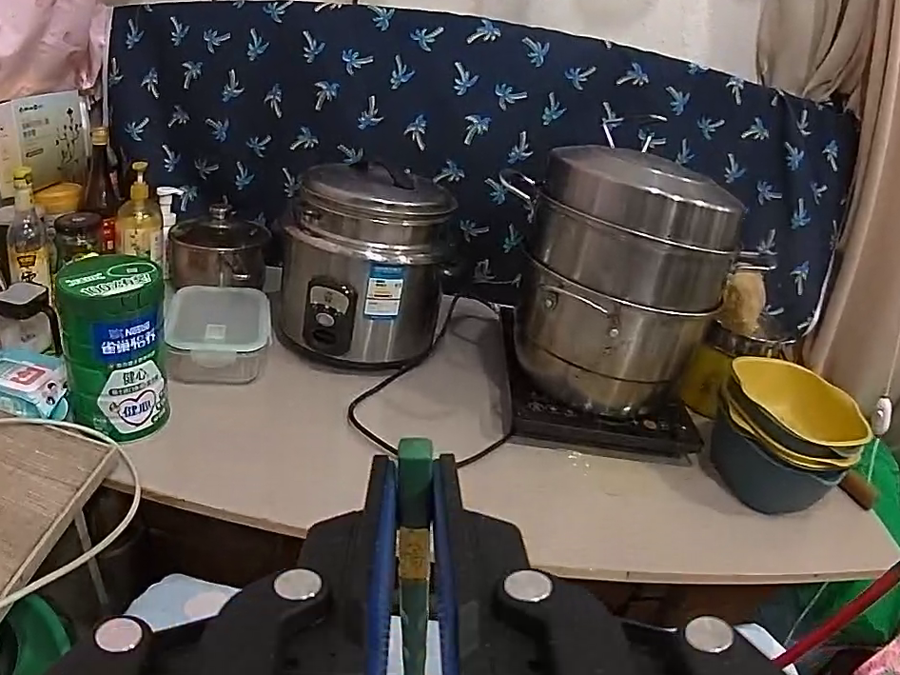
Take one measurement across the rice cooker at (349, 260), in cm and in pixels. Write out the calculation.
Actual span ≈ 23.7 cm
Endpoints: (282, 243), (443, 285)
Span in pixels = √((443 − 282)² + (285 − 243)²) = 166 px
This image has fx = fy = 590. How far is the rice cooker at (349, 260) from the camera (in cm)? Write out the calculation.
Distance from the camera = focal length × actual span ÷ span in pixels = 590 × 23.7 ÷ 166 = 84.2 cm
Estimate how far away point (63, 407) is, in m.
0.590
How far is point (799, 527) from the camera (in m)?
0.639
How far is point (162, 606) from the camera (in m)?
0.474
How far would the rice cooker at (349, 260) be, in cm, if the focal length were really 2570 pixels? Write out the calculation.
Distance from the camera = focal length × actual span ÷ span in pixels = 2570 × 23.7 ÷ 166 = 366.9 cm
